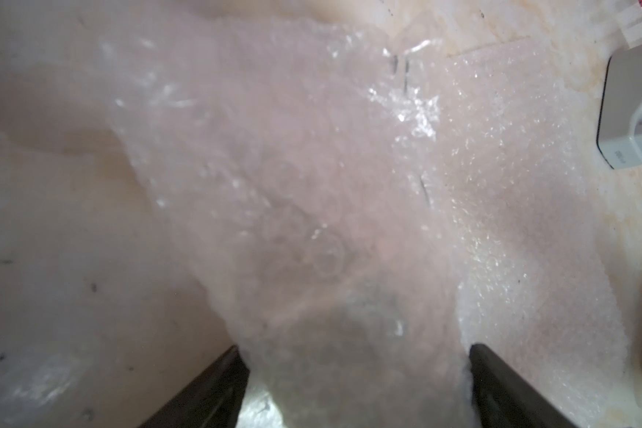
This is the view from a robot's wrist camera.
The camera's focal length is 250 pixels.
In this image, the grey tape dispenser at (637,114) sits on the gripper's right.
The grey tape dispenser at (637,114) appears at a camera distance of 233 mm.
